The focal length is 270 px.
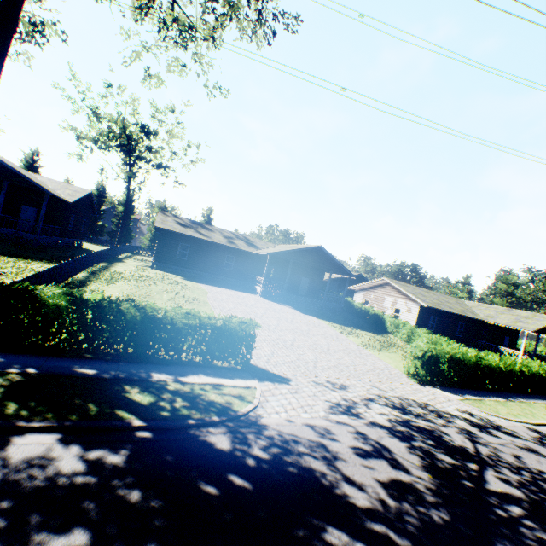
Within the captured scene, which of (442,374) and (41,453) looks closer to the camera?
(41,453)

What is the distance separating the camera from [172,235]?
27766 millimetres

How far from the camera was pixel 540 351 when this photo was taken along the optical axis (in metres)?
49.0

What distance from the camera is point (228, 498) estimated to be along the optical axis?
4.62 meters

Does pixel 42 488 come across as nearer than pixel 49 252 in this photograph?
Yes

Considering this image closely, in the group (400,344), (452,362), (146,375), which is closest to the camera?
(146,375)

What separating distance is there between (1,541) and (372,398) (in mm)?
10354

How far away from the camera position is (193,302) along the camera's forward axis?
702 inches

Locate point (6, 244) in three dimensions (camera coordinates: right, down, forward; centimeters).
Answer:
(-1872, -201, 1917)

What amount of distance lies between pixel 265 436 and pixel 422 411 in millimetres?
7391

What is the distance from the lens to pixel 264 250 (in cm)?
3022

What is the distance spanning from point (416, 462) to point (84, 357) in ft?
31.8

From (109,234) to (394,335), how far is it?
52703mm

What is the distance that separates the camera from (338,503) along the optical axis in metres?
5.06

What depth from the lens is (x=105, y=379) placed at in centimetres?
724

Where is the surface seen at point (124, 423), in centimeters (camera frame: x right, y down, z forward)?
(-309, 315, 570)

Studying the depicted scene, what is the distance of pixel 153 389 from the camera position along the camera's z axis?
732 centimetres

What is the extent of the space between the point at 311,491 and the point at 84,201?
1399 inches

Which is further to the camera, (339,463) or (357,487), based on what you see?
(339,463)

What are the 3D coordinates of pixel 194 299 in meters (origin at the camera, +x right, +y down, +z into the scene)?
(-5.34, 1.82, 18.47)

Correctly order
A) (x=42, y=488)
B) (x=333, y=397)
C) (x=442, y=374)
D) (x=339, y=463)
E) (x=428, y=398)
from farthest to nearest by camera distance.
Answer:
(x=442, y=374)
(x=428, y=398)
(x=333, y=397)
(x=339, y=463)
(x=42, y=488)

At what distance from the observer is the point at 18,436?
4.86 metres

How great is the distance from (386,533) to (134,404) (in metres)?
5.65
